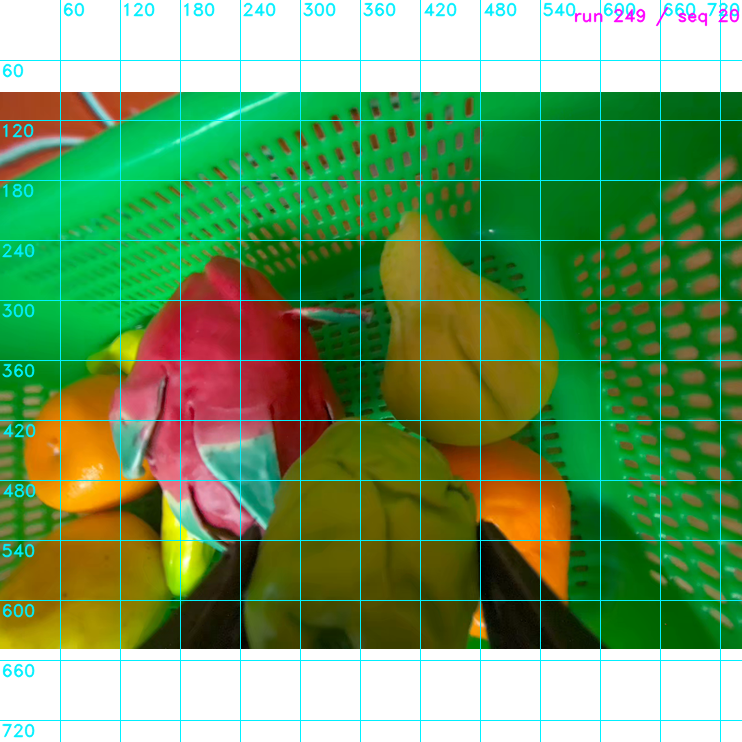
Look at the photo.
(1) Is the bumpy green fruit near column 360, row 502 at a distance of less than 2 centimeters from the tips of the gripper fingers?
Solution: No
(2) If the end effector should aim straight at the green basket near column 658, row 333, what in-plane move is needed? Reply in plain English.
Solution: To aim the arm at the green basket near column 658, row 333, jog it 10.4 centimeters right and 4.7 centimeters up.
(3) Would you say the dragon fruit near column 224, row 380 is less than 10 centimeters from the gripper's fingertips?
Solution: Yes
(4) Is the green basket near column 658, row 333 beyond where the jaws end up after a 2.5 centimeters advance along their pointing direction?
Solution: Yes
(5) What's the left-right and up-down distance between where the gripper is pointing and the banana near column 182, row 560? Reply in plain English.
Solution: Getting the TCP in line with the banana near column 182, row 560 takes 10.6 centimeters left and 7.9 centimeters down.
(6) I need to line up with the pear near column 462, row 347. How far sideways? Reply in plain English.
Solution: The horizontal offset in the image from the tool tip to the pear near column 462, row 347 is 3.0 centimeters right.
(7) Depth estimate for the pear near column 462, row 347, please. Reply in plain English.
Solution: The depth of the pear near column 462, row 347 is 10.9 centimeters.
